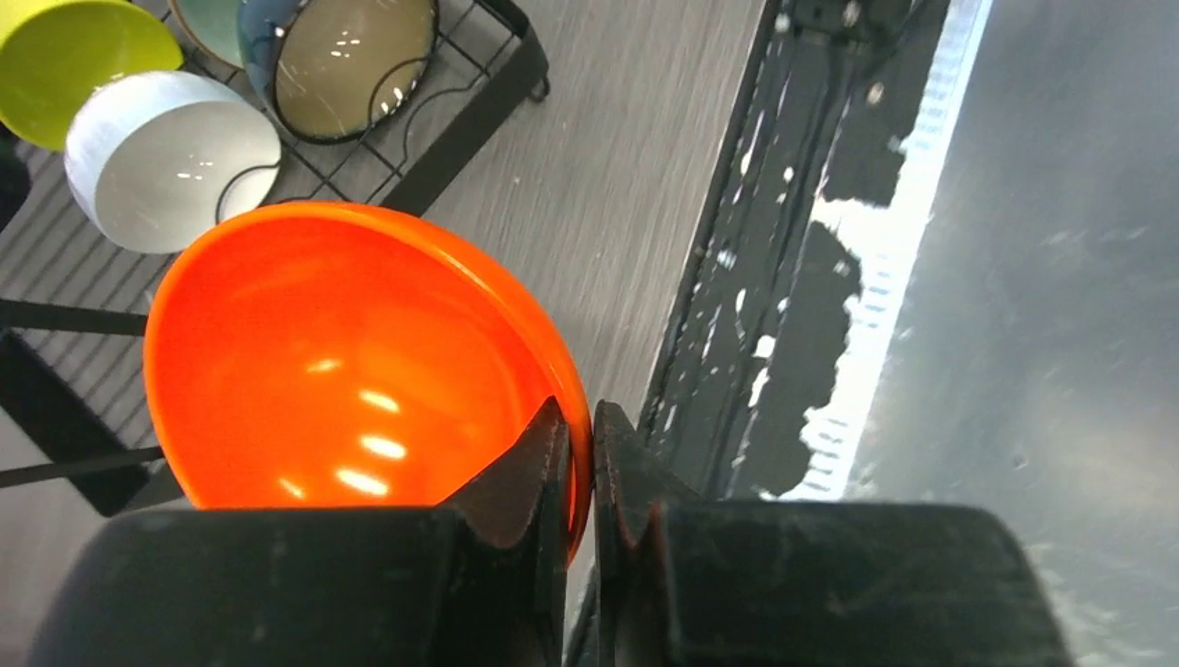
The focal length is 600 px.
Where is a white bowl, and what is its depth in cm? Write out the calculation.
Position in the image: (174, 145)
Endpoints: (80, 204), (250, 106)
Apparent size = √((250 - 80)² + (204 - 106)²) = 196 px
Actual size ≈ 10.6 cm
Depth = focal length × actual size / apparent size = 600 × 10.6 / 196 = 32.4 cm
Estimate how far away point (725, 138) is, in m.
0.401
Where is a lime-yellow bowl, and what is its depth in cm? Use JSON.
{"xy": [75, 42], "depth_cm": 37.3}
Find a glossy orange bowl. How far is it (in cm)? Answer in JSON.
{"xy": [358, 360], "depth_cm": 17.2}
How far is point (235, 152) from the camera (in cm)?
40.1
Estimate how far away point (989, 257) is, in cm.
37.5
